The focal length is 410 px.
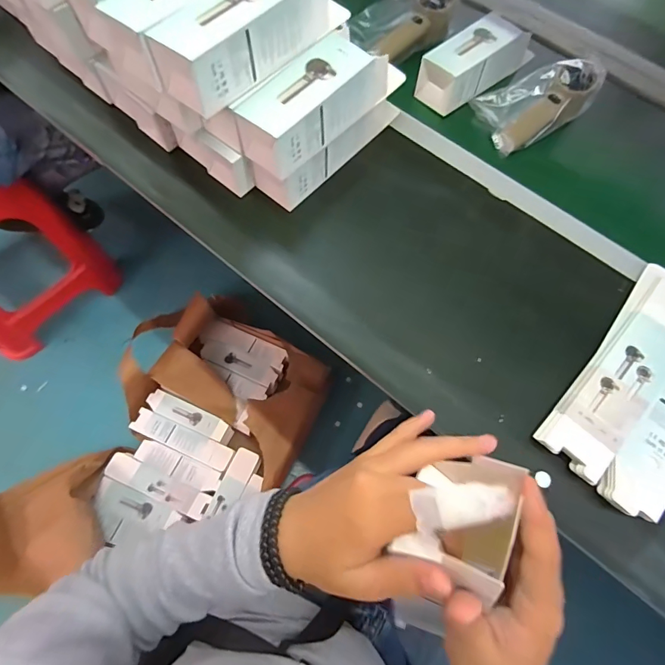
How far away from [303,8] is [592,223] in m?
1.277

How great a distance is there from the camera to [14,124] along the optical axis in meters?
0.773

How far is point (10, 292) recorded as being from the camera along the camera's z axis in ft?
4.445

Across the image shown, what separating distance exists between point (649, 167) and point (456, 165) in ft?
3.234

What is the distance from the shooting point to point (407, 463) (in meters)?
0.258

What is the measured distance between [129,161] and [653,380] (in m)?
0.662

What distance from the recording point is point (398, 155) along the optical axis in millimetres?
567

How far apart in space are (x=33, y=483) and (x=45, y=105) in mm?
827

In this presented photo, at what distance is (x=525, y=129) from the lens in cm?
56.1

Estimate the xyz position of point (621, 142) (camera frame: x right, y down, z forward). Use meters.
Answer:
(0.842, -0.554, 1.199)

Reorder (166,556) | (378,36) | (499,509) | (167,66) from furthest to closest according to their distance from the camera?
(378,36)
(167,66)
(166,556)
(499,509)

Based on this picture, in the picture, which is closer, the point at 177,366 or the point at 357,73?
the point at 357,73

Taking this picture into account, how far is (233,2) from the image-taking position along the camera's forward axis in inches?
15.11

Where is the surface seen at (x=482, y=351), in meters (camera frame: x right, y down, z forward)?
(0.168, 0.022, 0.461)

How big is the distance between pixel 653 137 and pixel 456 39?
2.992 feet

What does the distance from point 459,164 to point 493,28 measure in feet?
0.726

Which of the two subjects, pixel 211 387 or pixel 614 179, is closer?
pixel 211 387

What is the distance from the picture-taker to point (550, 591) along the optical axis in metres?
0.219

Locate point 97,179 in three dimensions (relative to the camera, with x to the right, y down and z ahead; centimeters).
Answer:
(-68.0, -44.2, 119.1)

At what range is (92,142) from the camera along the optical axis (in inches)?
20.88

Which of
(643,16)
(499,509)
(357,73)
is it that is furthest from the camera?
(643,16)

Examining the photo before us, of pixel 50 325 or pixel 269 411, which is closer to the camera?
pixel 269 411

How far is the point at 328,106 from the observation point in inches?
17.34
